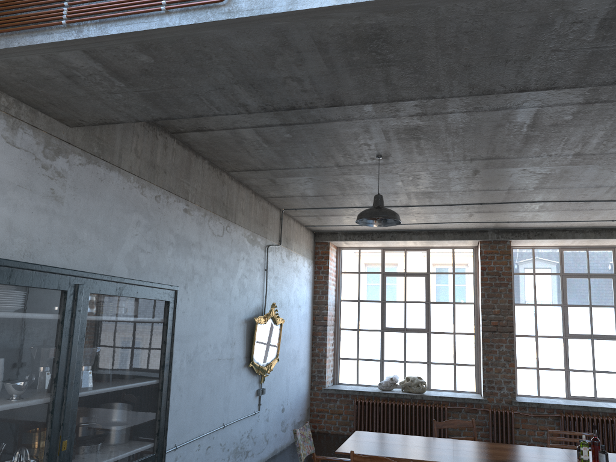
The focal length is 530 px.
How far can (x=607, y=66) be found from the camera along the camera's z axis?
283cm

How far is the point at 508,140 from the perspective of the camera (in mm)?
5306

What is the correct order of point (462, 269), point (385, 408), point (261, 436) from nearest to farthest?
point (261, 436), point (385, 408), point (462, 269)

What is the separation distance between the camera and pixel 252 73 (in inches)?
120

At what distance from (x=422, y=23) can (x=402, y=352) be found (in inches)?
360

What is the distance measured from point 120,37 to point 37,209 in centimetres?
158

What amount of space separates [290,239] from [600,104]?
18.9 feet

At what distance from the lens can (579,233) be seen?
31.4 feet

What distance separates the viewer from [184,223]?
569 centimetres

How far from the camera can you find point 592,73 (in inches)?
114

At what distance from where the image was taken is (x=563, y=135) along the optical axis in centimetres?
512

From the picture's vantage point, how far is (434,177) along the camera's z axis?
6.67m

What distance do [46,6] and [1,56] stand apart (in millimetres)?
426

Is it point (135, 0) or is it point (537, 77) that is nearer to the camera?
point (135, 0)

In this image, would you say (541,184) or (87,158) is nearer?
(87,158)

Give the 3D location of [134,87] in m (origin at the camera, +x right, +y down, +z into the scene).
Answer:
(-1.07, -0.88, 3.29)

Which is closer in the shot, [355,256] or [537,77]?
[537,77]

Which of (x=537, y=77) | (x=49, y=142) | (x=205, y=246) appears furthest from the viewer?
(x=205, y=246)

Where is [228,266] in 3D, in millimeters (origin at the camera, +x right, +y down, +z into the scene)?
(-1006, 455, 6782)

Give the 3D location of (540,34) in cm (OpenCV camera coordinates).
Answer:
(111, -94, 255)

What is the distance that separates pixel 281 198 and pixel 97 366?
4.93 m

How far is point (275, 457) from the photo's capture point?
8.20 metres

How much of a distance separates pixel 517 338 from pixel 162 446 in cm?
810
